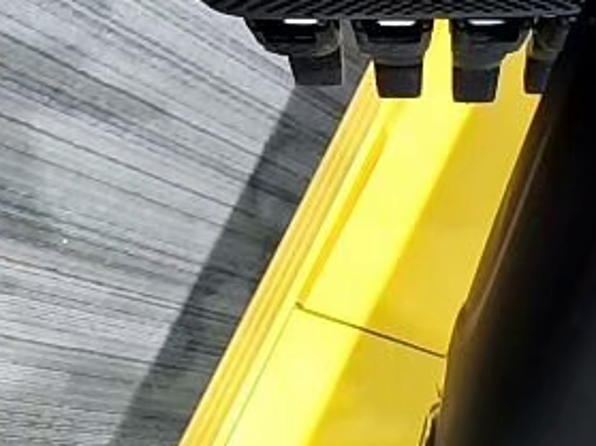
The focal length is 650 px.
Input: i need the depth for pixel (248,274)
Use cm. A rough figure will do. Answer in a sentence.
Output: Looking through the camera, pixel (248,274) is about 72 centimeters away.
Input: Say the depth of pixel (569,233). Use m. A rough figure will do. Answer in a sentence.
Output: From where the picture was taken, pixel (569,233) is about 0.06 meters away.
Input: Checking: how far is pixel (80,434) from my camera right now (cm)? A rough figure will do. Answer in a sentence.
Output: Relative to the camera, pixel (80,434) sits at a depth of 69 centimeters.
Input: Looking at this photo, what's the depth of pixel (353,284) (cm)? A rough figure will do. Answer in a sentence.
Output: Looking through the camera, pixel (353,284) is about 55 centimeters away.
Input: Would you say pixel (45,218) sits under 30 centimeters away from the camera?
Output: nope
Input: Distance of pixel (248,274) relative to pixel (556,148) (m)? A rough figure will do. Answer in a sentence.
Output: The actual distance between pixel (556,148) and pixel (248,274) is close to 0.67 meters.
